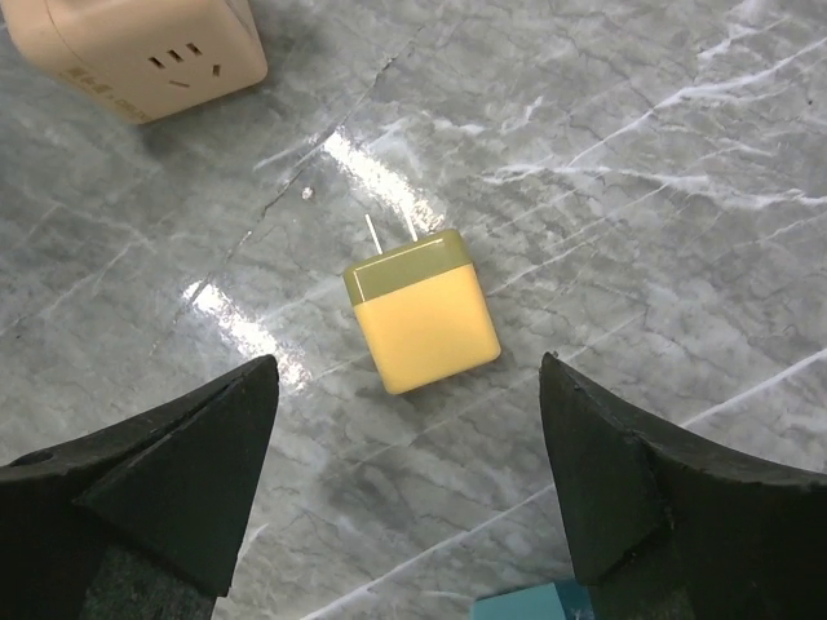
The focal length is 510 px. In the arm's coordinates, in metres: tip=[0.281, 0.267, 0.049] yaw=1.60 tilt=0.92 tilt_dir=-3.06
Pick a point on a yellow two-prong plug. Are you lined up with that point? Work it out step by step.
Yellow two-prong plug: pixel (421, 310)
Where the gripper would land if lowered straight down: (410, 366)
Gap right in the image ~ 0.004 m
Gap up in the image ~ 0.018 m
Image right, in the arm's axes = (cos(yaw), sin(yaw)) = (cos(1.60), sin(1.60)) = (-0.029, 1.000)
Image up, in the arm's axes = (-sin(yaw), cos(yaw)) = (-1.000, -0.029)
Move = gap right * image right + gap up * image up = 0.004 * (-0.029, 1.000) + 0.018 * (-1.000, -0.029) = (-0.018, 0.003) m
New position = tip + move = (0.281, 0.267) + (-0.018, 0.003) = (0.263, 0.270) m
Length of the move = sqrt((-0.018)**2 + 0.003**2) = 0.018 m
Lined up (within 0.02 m)? 0.018 < 0.02, so yes
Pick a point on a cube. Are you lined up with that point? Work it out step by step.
Cube: pixel (136, 52)
Where the gripper would land if lowered straight down: (410, 366)
Gap right in the image ~ -0.080 m
Gap up in the image ~ 0.094 m
Image right, in the arm's axes = (cos(yaw), sin(yaw)) = (cos(1.60), sin(1.60)) = (-0.029, 1.000)
Image up, in the arm's axes = (-sin(yaw), cos(yaw)) = (-1.000, -0.029)
Move = gap right * image right + gap up * image up = -0.080 * (-0.029, 1.000) + 0.094 * (-1.000, -0.029) = (-0.092, -0.083) m
New position = tip + move = (0.281, 0.267) + (-0.092, -0.083) = (0.189, 0.184) m
Length of the move = sqrt((-0.092)**2 + (-0.083)**2) = 0.124 m
Lined up (within 0.02 m)? 0.124 >= 0.02, so no
